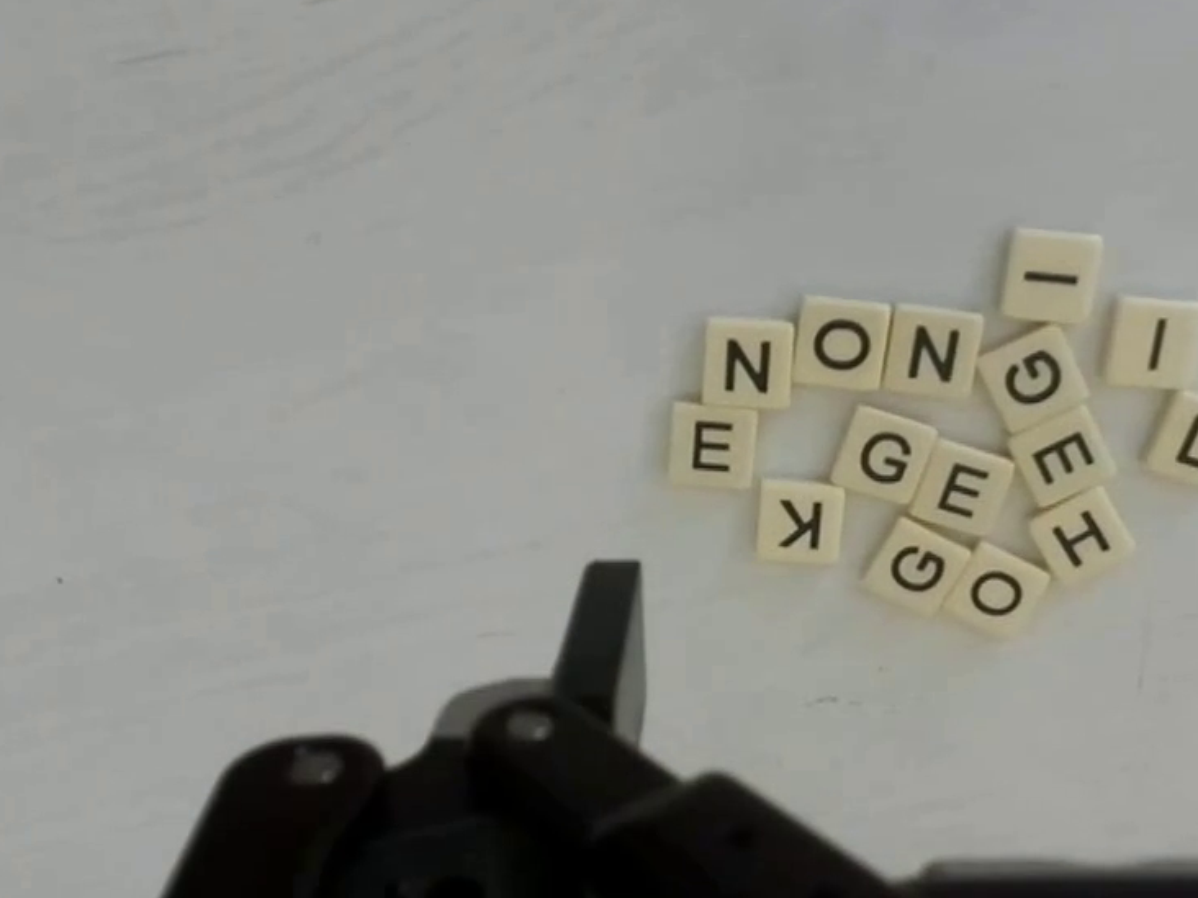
[request] Quick check: is one of the tiles more than 2 inches wide? (Y/N)
[reply] N
[request] Give the horizontal direction the tiles has to move in to be centred in the image.
[reply] Left
